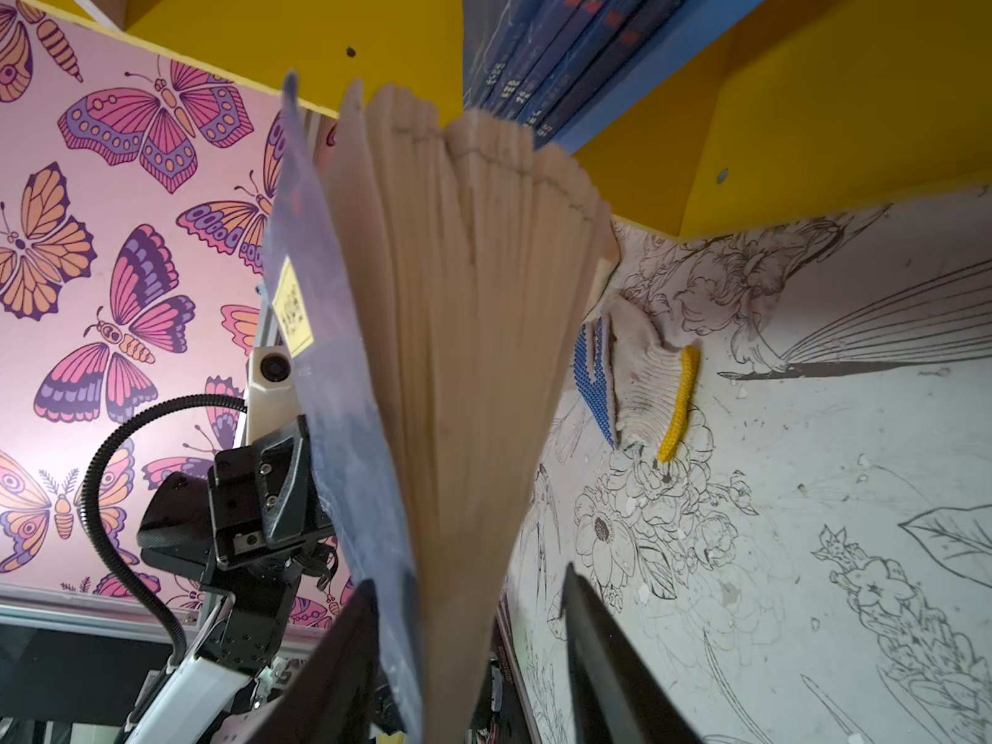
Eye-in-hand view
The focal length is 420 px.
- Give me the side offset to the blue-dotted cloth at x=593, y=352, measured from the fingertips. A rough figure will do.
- 13cm right to line up with the blue-dotted cloth.
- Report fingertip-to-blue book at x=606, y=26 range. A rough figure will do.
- 18cm in a straight line.
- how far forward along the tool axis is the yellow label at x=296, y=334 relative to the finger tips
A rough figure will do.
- Roughly 5cm ahead of the tips.
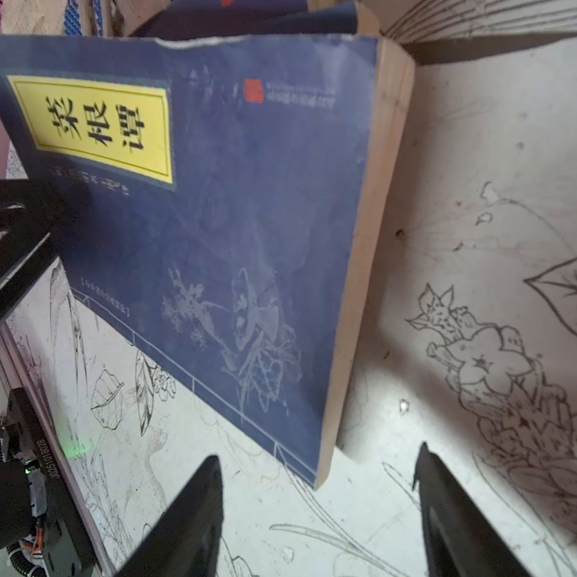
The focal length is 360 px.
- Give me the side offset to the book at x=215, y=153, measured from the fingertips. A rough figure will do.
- 3cm left to line up with the book at x=215, y=153.
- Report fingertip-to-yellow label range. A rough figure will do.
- 15cm in a straight line.
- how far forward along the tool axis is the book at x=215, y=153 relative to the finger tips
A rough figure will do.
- Roughly 6cm ahead of the tips.
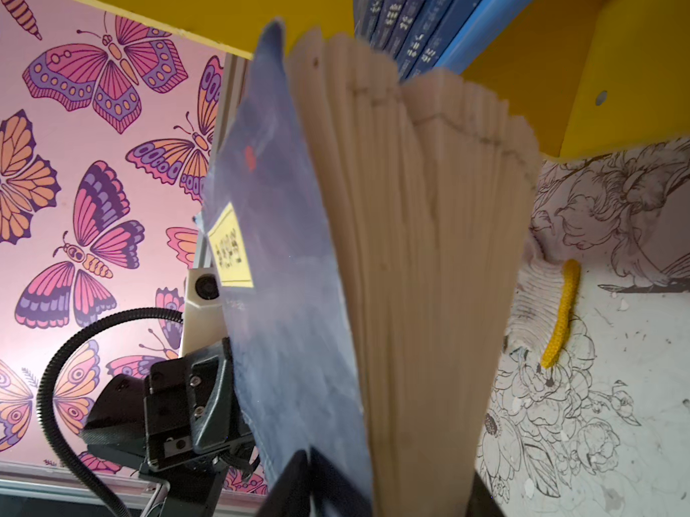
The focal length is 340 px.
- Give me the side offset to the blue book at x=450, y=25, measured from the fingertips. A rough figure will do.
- 4cm right to line up with the blue book at x=450, y=25.
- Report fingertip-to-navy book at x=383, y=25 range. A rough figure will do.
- 21cm in a straight line.
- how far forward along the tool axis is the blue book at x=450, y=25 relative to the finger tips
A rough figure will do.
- Roughly 13cm ahead of the tips.
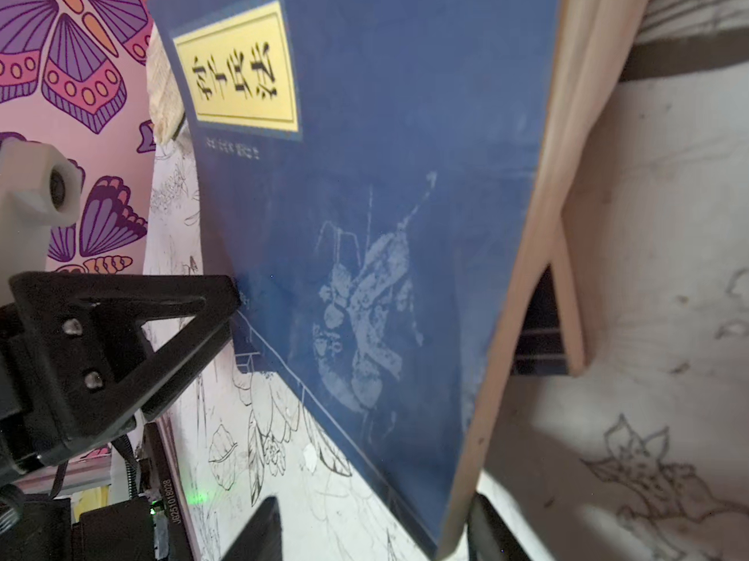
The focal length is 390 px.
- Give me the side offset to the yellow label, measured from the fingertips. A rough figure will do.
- 5cm left to line up with the yellow label.
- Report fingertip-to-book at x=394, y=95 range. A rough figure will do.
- 9cm in a straight line.
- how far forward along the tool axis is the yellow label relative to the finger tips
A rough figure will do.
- Roughly 9cm ahead of the tips.
